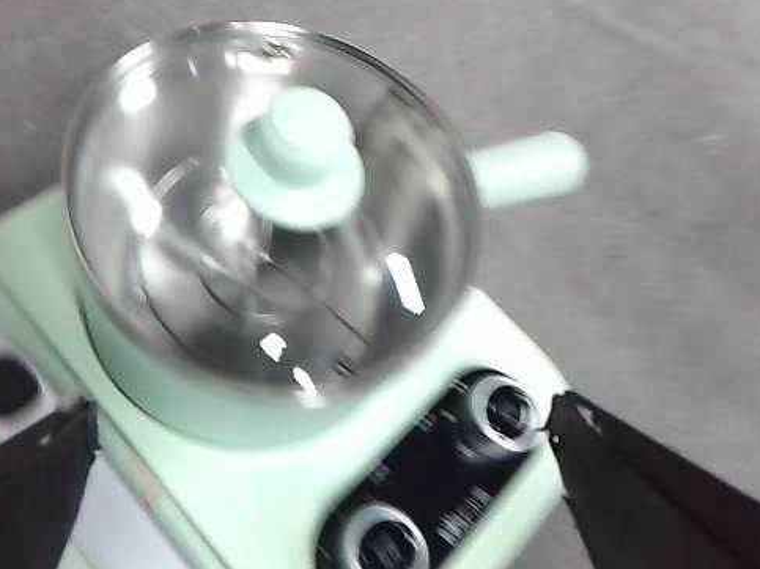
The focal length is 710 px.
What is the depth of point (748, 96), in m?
0.58
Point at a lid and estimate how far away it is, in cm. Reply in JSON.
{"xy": [273, 198], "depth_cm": 24.0}
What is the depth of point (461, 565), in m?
0.31
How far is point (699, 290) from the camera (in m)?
0.48
